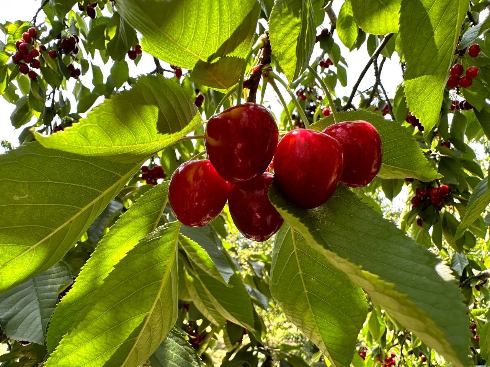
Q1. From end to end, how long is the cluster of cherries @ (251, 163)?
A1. 67 mm

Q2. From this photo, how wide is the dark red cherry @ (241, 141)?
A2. 25 mm

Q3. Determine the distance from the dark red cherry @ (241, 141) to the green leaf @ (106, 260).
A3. 82 mm

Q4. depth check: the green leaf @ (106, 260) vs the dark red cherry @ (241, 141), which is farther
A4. the green leaf

